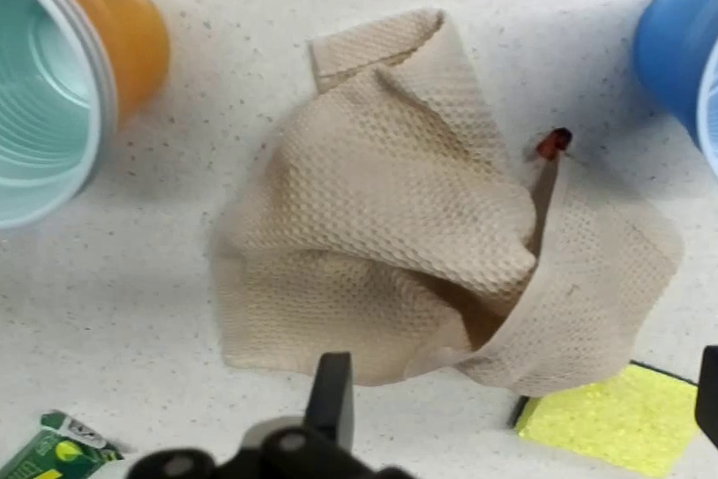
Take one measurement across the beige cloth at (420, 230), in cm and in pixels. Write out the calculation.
True size: about 21.6 cm
Edge pixels: (273, 157), (633, 337)
Apparent size = sqrt((633 - 273)^2 + (337 - 157)^2) = 402 px
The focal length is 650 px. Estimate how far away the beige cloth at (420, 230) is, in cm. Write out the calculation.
Distance = focal length * true size / apparent size = 650 * 21.6 / 402 = 34.9 cm
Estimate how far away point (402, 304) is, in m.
0.331
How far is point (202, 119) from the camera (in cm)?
33.3
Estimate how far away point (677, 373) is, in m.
0.413
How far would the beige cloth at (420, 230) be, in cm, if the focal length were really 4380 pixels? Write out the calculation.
Distance = focal length * true size / apparent size = 4380 * 21.6 / 402 = 235.3 cm
